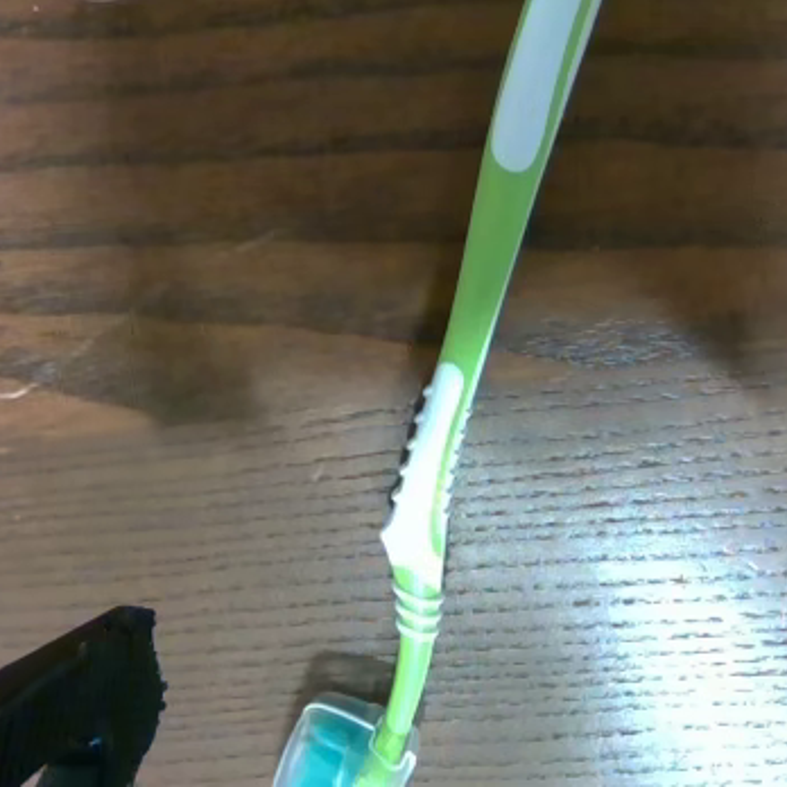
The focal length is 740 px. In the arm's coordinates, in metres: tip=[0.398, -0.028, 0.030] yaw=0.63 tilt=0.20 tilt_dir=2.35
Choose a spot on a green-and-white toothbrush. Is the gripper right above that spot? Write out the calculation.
Green-and-white toothbrush: pixel (417, 537)
Going straight down, the gripper lands at: (498, 512)
Offset right in the image ≈ -0.013 m
Offset up in the image ≈ 0.001 m
Image right, in the arm's axes = (cos(yaw), sin(yaw)) = (cos(0.63), sin(0.63)) = (0.808, 0.589)
Image up, in the arm's axes = (-sin(yaw), cos(yaw)) = (-0.589, 0.808)
Move = offset right * image right + offset up * image up = -0.013 * (0.808, 0.589) + 0.001 * (-0.589, 0.808) = (-0.011, -0.007) m
Target = tip + move = (0.398, -0.028) + (-0.011, -0.007) = (0.387, -0.035) m
Length of the move = sqrt((-0.011)^2 + (-0.007)^2) = 0.013 m
Lined up (within 0.02 m)? 0.013 < 0.02, so yes
